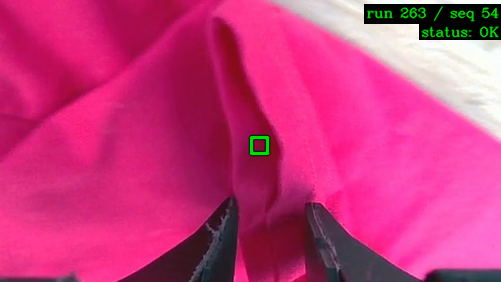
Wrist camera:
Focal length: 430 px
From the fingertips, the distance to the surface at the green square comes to 2 cm.
